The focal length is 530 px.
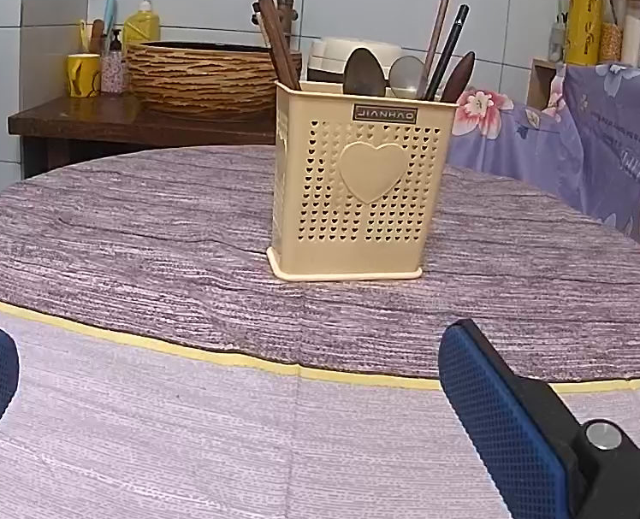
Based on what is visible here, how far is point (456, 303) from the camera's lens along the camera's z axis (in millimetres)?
427

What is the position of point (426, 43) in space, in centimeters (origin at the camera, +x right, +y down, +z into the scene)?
(30.9, -57.7, 133.5)

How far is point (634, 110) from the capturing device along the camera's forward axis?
93.3 centimetres

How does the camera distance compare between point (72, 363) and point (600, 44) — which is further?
point (600, 44)

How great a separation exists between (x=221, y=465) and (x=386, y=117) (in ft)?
0.890

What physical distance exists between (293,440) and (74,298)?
0.198 m

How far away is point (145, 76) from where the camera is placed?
944 millimetres

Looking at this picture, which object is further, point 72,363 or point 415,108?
point 415,108

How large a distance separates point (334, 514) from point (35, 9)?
112.8 centimetres

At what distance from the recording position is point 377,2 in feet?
4.191

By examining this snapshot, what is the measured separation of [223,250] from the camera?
0.459 metres

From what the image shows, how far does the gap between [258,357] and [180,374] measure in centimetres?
5.2

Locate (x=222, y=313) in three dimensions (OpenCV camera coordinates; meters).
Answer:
(-0.069, 0.040, 0.375)

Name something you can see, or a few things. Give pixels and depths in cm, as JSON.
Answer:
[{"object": "yellow utensil holder", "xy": [358, 186], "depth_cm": 40.8}, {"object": "round table", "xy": [192, 501], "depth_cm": 22.0}]

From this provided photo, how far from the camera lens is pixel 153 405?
0.273 m

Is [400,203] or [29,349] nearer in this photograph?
[29,349]

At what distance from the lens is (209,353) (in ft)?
1.071

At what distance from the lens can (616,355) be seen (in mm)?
365
